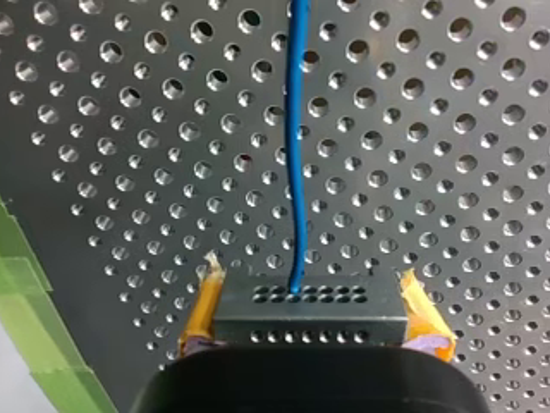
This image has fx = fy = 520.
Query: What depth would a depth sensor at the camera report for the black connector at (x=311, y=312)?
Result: The black connector at (x=311, y=312) sits about 110mm away.
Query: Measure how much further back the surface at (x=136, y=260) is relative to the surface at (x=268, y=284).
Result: by 161mm
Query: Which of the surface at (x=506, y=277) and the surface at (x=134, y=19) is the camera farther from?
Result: The more distant is the surface at (x=506, y=277).
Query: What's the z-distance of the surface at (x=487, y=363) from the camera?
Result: That's 304mm.
